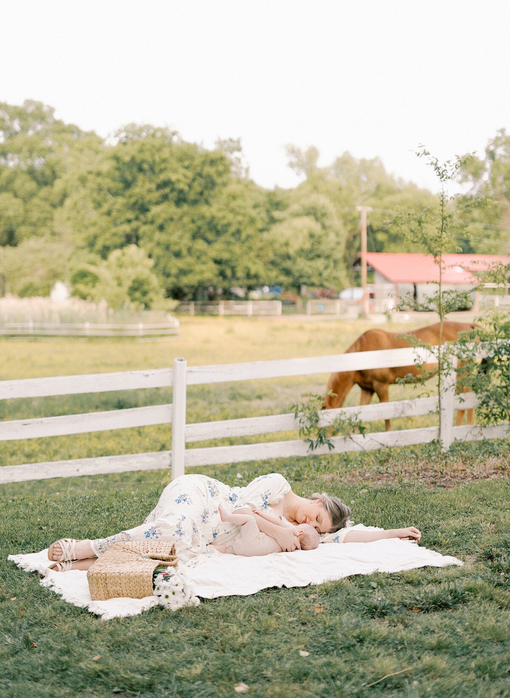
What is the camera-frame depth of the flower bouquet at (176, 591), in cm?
319.5
